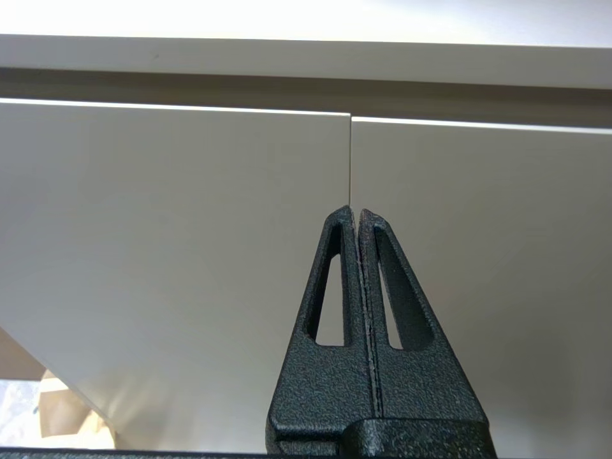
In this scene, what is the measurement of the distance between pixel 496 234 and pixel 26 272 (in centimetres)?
51.1

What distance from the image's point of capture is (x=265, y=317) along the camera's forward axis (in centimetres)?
46.9

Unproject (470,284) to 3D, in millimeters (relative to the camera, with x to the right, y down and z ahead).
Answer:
(150, 50, 370)

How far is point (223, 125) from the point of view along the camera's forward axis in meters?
0.304

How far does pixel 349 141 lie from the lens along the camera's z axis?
0.960 ft

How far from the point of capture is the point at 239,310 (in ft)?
1.544

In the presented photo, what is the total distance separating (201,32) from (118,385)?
0.627 meters

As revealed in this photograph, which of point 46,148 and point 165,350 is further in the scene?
point 165,350

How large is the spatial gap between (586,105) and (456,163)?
8.5 centimetres

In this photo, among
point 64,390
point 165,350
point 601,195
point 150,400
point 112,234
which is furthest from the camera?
point 64,390

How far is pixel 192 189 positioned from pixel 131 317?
25.9cm

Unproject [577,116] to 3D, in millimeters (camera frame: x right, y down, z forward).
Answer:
(173, -72, 257)

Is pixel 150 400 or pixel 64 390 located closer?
pixel 150 400

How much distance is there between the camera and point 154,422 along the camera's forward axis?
805 mm

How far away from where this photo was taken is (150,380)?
659 millimetres

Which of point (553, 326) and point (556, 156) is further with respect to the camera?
point (553, 326)

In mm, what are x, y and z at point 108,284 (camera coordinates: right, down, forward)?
(-225, 63, 480)

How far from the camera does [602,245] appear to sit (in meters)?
0.313

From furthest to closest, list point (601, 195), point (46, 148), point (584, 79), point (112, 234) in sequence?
point (112, 234) → point (46, 148) → point (601, 195) → point (584, 79)

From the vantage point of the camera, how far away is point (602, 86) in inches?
9.36

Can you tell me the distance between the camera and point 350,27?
261mm

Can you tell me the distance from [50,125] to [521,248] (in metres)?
0.390

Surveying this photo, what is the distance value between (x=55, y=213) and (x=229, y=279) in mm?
179
